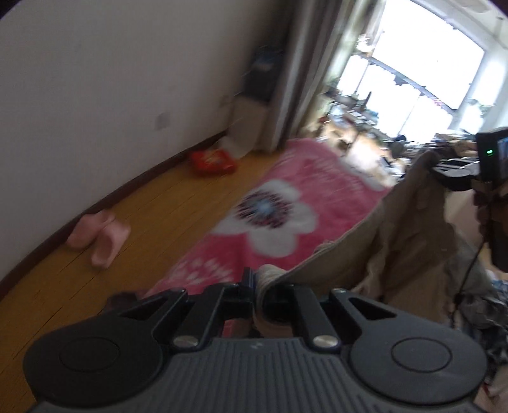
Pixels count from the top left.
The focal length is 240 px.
**Question:** Give the true size of the red bag along its longest axis. (in m)
**Answer:** 0.27 m

**Question:** the depth at the curtain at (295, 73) in m?
**Answer:** 1.29 m

**Question:** If I drew a straight line from the pink floral bed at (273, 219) to the curtain, how long would it be in m?
**Answer:** 1.27 m

